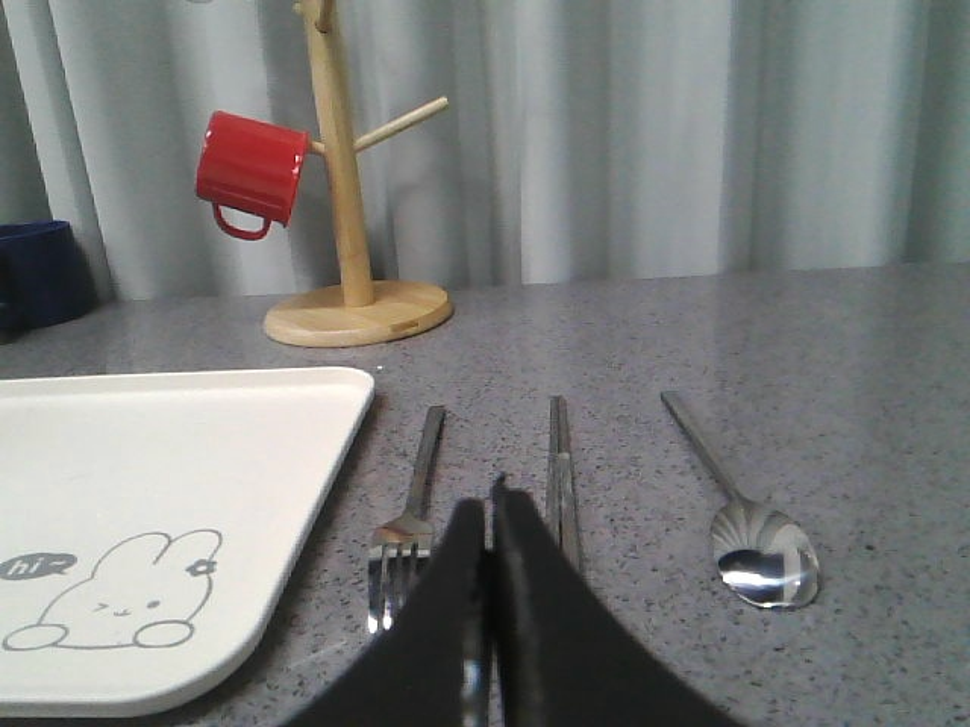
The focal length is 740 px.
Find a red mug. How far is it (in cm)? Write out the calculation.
Pixel: (250, 162)
Endpoints: (199, 166), (296, 190)
Size in pixels = √((296 − 199)² + (190 − 166)²) = 100 px
Physical size ≈ 6.6 cm
Distance = focal length × physical size / size in pixels = 740 × 6.6 / 100 = 48.8 cm
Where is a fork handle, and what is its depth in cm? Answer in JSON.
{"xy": [416, 506], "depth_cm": 33.0}
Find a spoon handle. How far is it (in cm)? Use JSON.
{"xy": [672, 400], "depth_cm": 41.6}
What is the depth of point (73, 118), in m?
0.670
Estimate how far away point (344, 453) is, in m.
0.363
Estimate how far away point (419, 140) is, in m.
0.643
